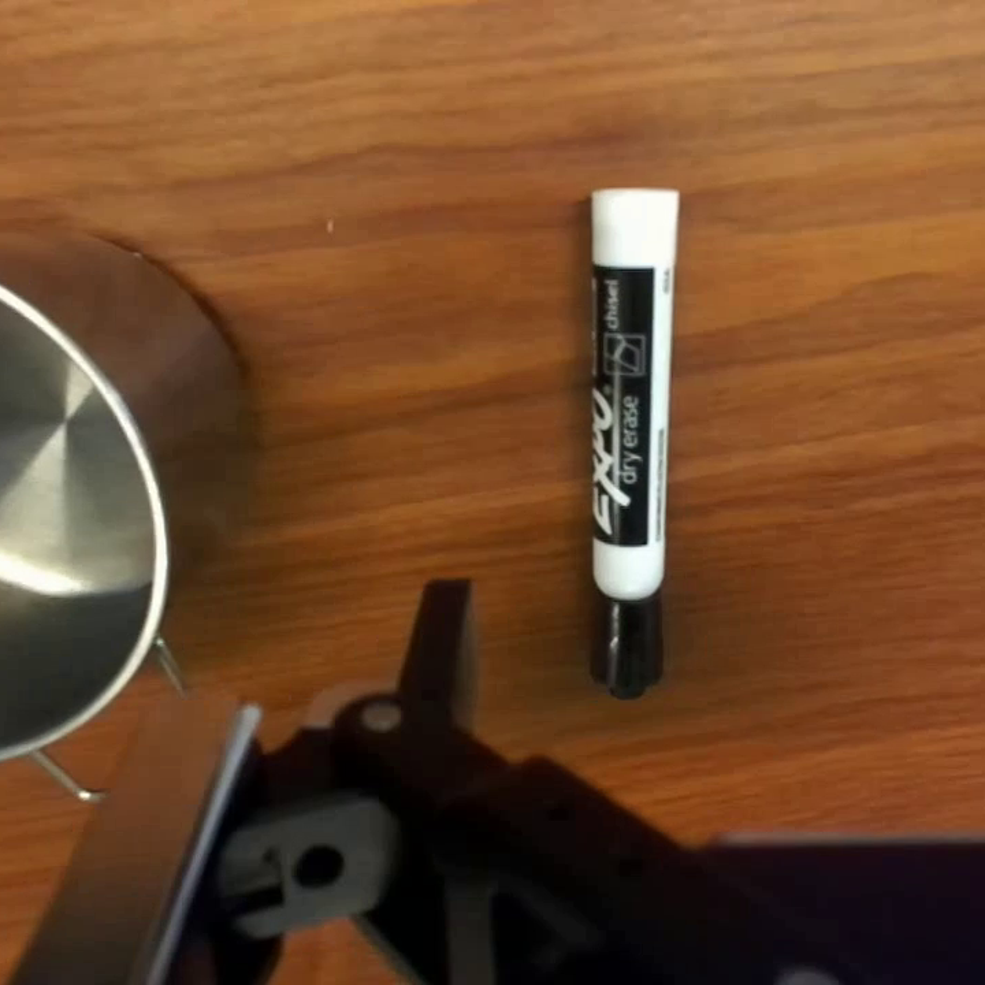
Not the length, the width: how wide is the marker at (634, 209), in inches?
approx. 0.7 inches
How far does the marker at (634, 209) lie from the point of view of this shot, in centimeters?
approx. 20.9 centimeters
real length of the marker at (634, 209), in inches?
approx. 4.9 inches
